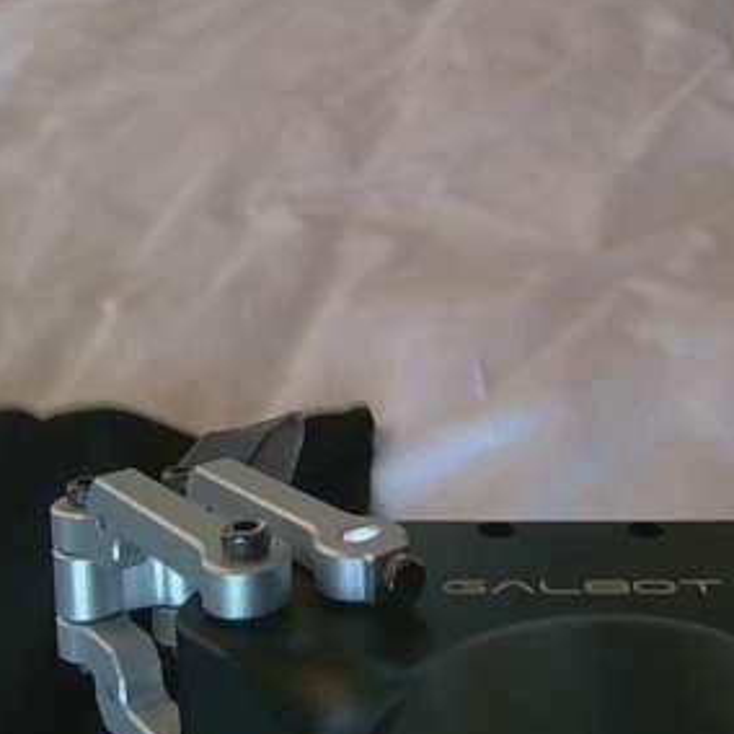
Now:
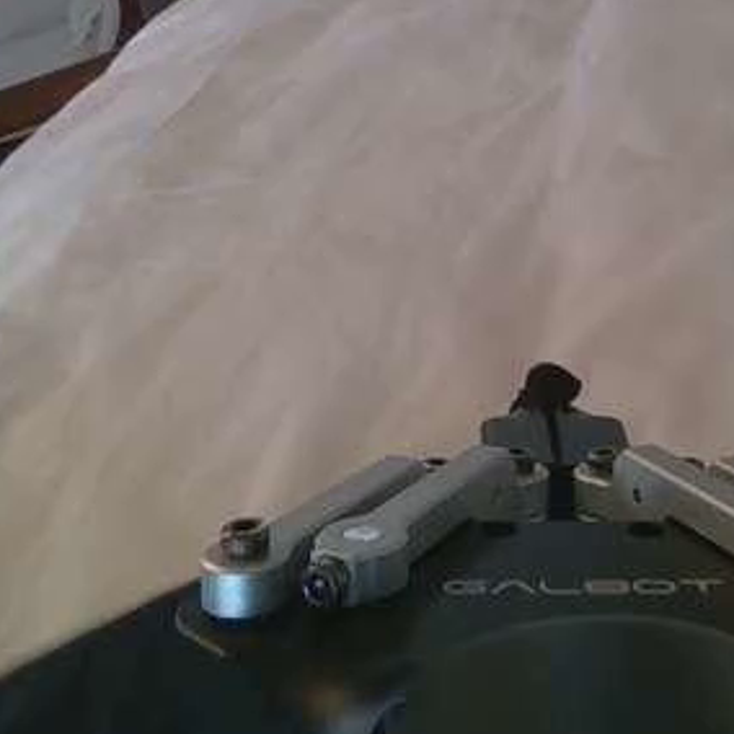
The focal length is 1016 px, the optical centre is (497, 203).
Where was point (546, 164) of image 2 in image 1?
[399, 66]
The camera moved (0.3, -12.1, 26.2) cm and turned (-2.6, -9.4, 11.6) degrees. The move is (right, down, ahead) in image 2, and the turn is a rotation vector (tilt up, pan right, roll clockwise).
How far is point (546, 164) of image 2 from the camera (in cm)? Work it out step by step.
Match in image 1: (399, 66)
Lens distortion: small
With the camera's turn undone = (399, 66) rotated by (2.6, 9.4, -11.6) degrees = (535, 25)
Parallax in y = 25 - 164 = -139 px
Pixels from centre = 25 - 203 = -178 px
Depth = (focal length * move down - pixels from centre * move ahead) / parallax = (1016 * (-12.1) - (-178) * 26.2) / (-139) = (-12293.6 - (-4663.6)) / (-139) = -7630 / (-139) = 54.9 cm
